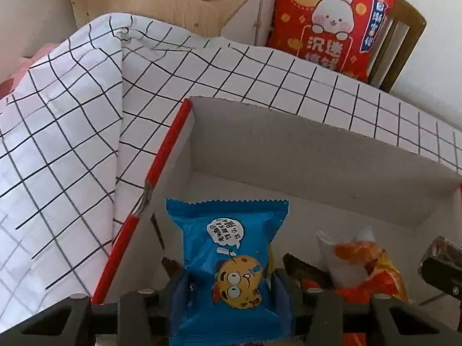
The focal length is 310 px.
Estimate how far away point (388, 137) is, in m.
0.394
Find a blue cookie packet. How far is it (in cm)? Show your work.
Position in the image: (229, 266)
Edge pixels: (227, 200), (230, 344)
Apparent span = sqrt((230 - 227)^2 + (344 - 200)^2) = 144 px
True span: about 6.9 cm
Depth = focal length * true span / apparent span = 310 * 6.9 / 144 = 14.9 cm
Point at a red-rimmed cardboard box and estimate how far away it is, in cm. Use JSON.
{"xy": [316, 158], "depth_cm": 27.8}
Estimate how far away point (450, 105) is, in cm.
93.0
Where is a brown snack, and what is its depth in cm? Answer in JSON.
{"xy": [445, 254], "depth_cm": 17.3}
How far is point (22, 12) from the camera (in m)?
0.389
